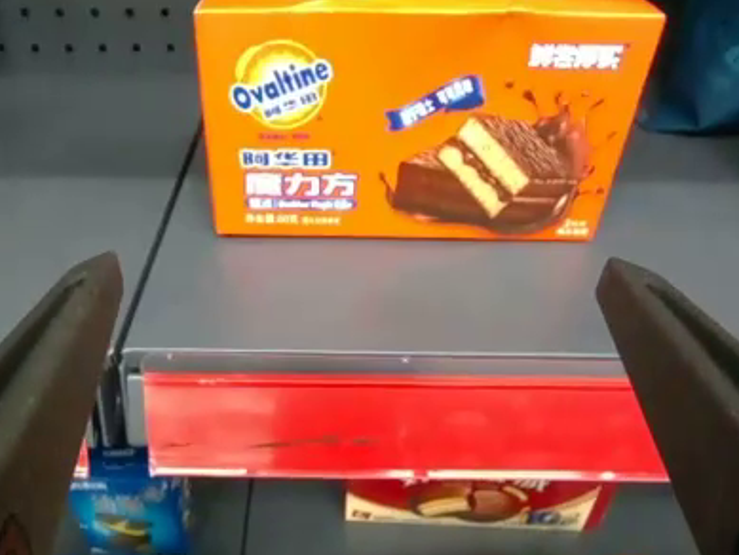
Question: Check: the spot at pixel (204, 510) nearer than 40 cm to camera? Reply YES or NO.
Answer: NO

Question: Please report the distance between the lens and the spot at pixel (734, 413). Reply in plain English.
Answer: Somewhere near 8.7 cm.

Question: Judging from the image, how far is the spot at pixel (734, 413) from the spot at pixel (701, 227)? Reply in plain English.
Answer: About 28.2 cm apart.

Question: How far does the camera sit from the spot at pixel (701, 227)? Reply in plain English.
Answer: 33.8 cm or so.

